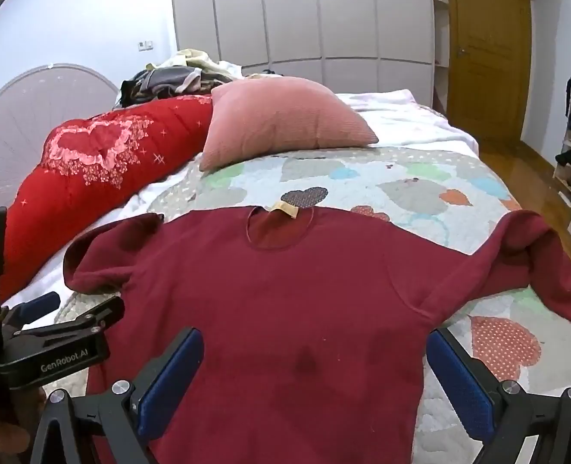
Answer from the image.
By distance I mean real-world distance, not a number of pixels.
How far would I have to move to get from the spot at (273, 249) to the spot at (335, 306) in a straight line?
The distance of the spot at (273, 249) from the spot at (335, 306) is about 4.8 in.
Point to the bed.
(395, 190)
quick q: the red shirt at (275, 315) under 24 in from the cam? Yes or no?
yes
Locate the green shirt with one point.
I can't find the green shirt in this picture.
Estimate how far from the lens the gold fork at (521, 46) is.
There isn't a gold fork in this view.
what depth is the spot at (176, 359) at
The spot at (176, 359) sits 3.3 in from the camera.
